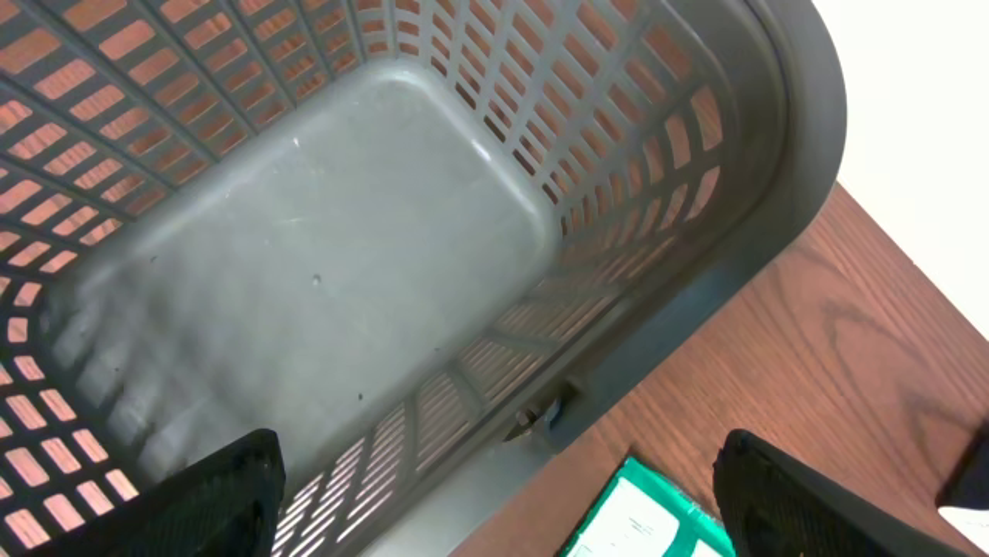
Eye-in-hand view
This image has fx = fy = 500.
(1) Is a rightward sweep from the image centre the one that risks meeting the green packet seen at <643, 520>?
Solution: yes
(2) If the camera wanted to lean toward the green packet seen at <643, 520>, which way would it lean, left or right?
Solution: right
